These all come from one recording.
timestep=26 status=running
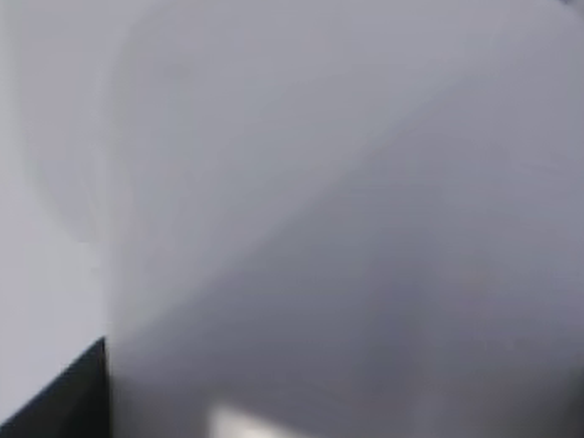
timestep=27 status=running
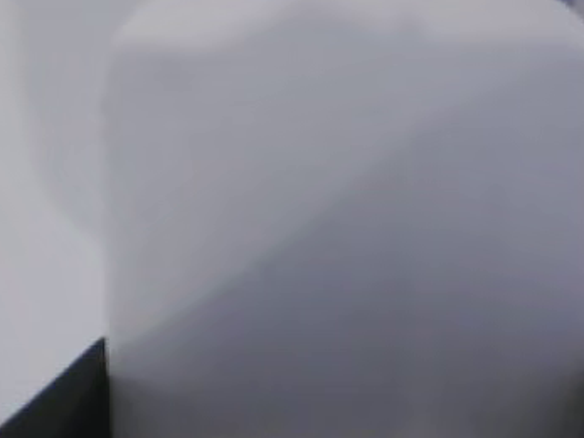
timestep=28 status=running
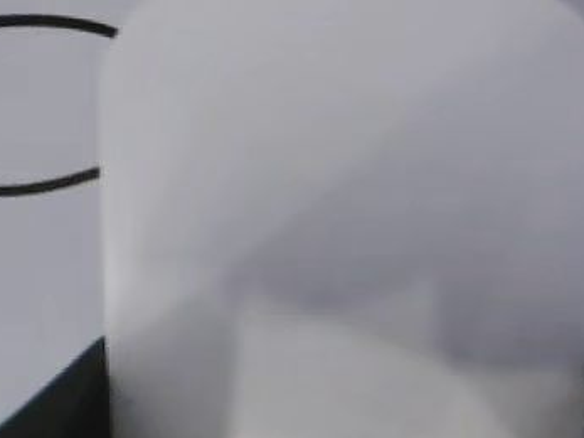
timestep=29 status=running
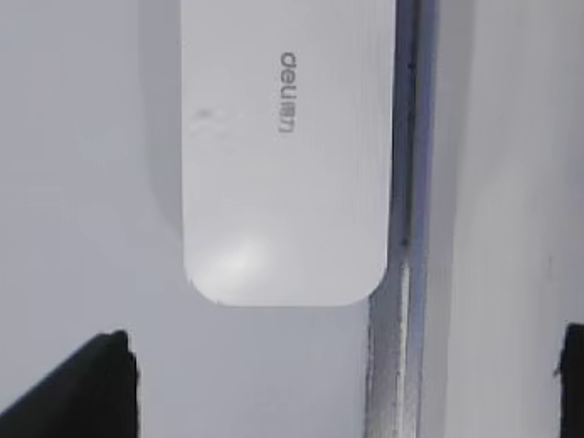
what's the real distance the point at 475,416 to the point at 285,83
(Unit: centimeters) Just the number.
14.2
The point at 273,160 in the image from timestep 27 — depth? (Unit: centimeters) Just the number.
10.0
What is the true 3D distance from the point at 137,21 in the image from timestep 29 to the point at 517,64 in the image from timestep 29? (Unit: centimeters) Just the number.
12.8
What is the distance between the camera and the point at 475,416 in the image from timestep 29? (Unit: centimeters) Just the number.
29.8
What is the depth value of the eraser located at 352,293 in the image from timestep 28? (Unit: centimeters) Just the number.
10.3
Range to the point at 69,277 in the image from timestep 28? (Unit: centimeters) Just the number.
16.5
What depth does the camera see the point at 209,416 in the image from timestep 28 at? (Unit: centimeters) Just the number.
10.7
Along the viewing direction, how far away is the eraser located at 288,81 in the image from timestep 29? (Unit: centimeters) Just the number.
24.4
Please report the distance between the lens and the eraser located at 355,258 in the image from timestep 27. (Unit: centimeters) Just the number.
10.1
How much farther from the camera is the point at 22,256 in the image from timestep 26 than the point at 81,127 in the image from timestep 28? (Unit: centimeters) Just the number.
7.6
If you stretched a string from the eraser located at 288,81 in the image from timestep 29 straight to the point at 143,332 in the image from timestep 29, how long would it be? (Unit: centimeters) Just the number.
10.3
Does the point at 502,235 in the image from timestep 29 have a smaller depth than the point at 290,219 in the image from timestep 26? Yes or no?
no
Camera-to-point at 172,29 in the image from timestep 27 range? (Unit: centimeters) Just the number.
10.0
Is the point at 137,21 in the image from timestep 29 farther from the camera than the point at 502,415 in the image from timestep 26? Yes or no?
yes
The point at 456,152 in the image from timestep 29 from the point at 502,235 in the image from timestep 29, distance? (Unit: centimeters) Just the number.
3.4
